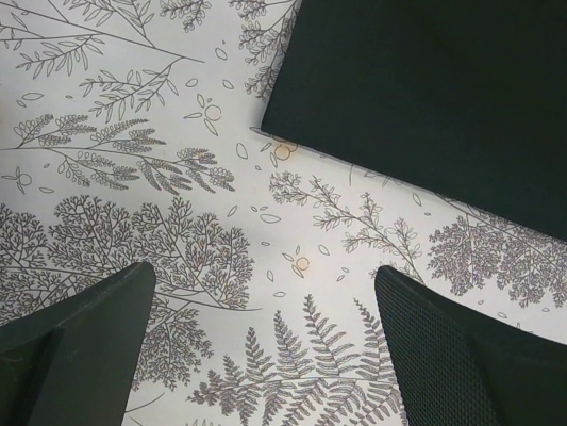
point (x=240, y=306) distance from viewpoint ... 23 cm
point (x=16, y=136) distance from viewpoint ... 19 cm
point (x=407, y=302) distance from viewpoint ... 12 cm
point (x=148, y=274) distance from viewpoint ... 15 cm
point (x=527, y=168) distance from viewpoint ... 26 cm
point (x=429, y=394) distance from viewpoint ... 10 cm
